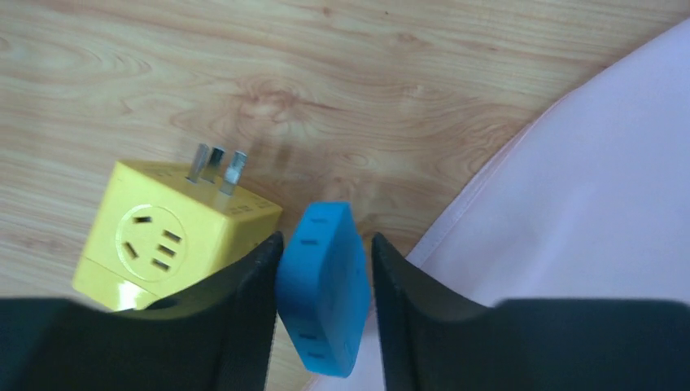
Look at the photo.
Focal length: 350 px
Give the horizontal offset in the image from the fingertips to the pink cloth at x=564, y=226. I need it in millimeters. My estimate is 106 mm to the right.
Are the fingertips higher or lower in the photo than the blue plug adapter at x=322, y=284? The fingertips are higher in the photo.
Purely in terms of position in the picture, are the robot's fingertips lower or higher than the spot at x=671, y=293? In the picture, the robot's fingertips appear higher than the spot at x=671, y=293.
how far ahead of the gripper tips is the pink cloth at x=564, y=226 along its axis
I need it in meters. The pink cloth at x=564, y=226 is 0.009 m ahead.
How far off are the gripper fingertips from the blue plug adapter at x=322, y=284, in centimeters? It's 4.0 cm.
